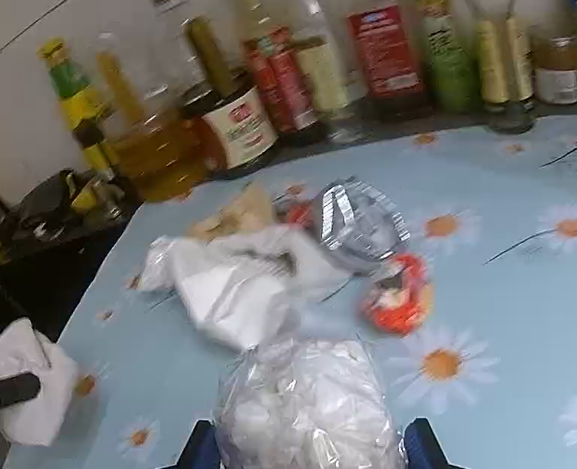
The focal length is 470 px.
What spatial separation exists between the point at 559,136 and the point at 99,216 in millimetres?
621

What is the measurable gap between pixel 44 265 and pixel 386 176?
22.66 inches

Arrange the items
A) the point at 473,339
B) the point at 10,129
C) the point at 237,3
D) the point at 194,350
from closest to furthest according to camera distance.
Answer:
the point at 473,339, the point at 194,350, the point at 237,3, the point at 10,129

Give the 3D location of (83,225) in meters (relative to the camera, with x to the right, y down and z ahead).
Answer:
(-0.319, -0.025, 0.676)

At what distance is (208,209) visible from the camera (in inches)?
20.99

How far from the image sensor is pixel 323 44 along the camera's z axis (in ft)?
1.512

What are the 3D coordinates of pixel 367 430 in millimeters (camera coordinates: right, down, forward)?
(18, 44, 97)

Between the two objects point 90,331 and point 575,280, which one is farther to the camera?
point 90,331

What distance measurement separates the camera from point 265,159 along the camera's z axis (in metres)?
0.564

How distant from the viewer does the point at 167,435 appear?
29.8 cm

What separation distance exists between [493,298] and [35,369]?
31.7 centimetres

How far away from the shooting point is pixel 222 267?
1.022ft

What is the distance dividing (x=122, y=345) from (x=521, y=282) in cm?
34.0

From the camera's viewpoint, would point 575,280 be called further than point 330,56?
No

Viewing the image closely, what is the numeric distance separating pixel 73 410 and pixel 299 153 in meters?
0.381

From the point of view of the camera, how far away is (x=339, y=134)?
534 millimetres

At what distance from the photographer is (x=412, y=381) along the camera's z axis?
0.863 ft

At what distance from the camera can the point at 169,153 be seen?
0.581 metres

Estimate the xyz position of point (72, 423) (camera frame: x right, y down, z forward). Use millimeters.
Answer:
(-189, 155, 344)

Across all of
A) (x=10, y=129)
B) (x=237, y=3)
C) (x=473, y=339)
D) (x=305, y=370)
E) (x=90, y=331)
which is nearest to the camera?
(x=305, y=370)

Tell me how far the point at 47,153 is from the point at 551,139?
0.755 meters

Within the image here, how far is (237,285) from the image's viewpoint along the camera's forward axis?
0.992 ft

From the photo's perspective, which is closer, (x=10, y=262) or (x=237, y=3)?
(x=237, y=3)
